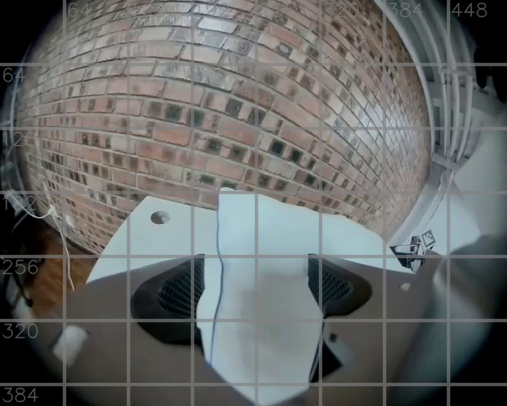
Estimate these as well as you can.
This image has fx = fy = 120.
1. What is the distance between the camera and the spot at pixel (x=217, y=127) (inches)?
Around 11.7 inches.
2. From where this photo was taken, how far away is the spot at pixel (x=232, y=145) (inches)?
Around 13.1 inches.
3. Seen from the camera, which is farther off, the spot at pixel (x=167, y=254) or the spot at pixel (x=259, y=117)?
The spot at pixel (x=259, y=117).
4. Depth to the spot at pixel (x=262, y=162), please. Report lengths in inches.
Around 15.0 inches.
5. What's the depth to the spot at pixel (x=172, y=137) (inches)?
Around 11.1 inches.
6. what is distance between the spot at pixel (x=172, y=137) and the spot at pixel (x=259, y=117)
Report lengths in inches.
Around 10.1 inches.
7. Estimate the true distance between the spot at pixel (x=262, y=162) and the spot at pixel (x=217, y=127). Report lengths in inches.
Around 6.9 inches.
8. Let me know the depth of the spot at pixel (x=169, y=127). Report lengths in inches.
Around 10.4 inches.
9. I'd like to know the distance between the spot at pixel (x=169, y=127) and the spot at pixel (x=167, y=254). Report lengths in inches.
Around 13.3 inches.
